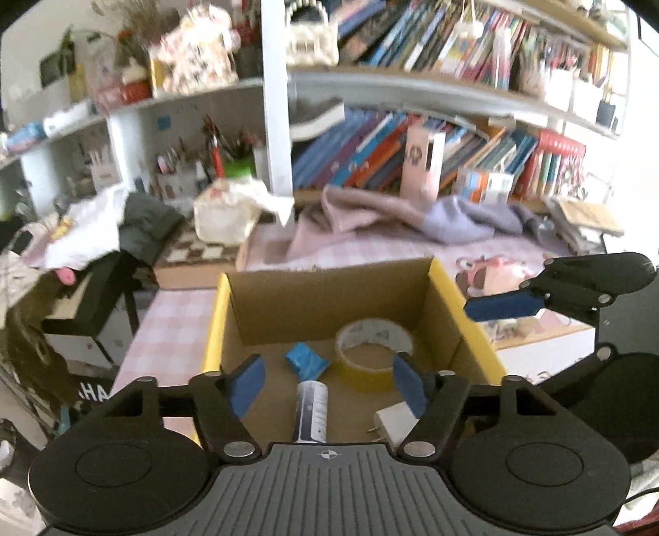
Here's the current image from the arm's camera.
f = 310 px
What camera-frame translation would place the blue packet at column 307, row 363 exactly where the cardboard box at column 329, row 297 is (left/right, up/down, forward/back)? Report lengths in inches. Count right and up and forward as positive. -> (1.0, 2.9, 0.2)
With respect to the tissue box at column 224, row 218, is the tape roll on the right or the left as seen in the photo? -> right
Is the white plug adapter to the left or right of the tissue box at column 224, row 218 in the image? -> right
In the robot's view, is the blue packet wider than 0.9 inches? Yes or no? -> yes
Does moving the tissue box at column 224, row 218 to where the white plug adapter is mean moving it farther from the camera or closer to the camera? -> closer
